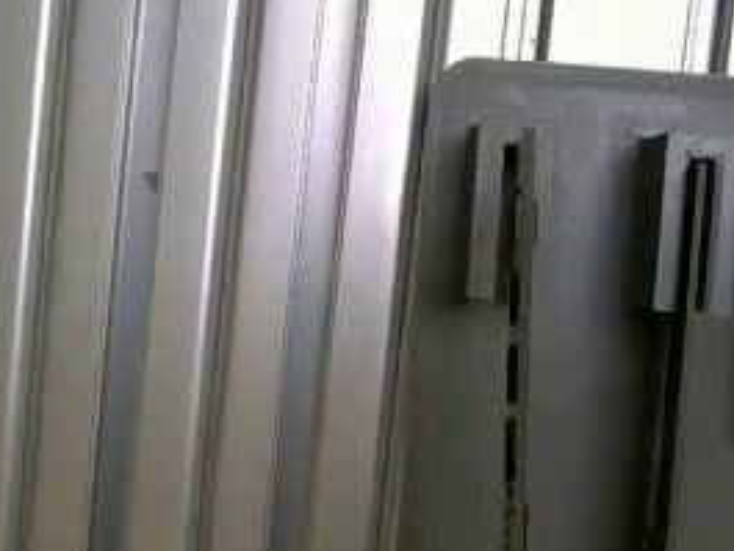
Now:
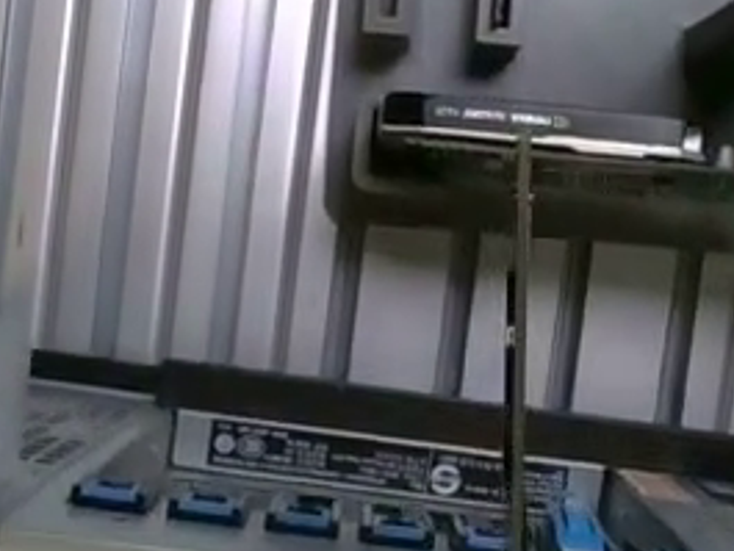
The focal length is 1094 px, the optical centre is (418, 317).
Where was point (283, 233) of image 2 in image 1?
out of view
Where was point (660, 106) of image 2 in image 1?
out of view
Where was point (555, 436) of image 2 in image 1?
out of view
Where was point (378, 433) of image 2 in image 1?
out of view
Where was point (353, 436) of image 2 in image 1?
out of view
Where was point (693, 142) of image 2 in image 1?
out of view
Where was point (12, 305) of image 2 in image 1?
out of view
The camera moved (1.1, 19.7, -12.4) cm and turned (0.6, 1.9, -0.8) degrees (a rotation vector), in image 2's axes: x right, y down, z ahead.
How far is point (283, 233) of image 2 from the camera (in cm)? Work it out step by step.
Same point in image 1: out of view, so can't triangulate
Estimated depth ≈ 37.4 cm
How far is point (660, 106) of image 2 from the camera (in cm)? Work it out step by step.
Same point in image 1: out of view, so can't triangulate
Estimated depth ≈ 36.9 cm
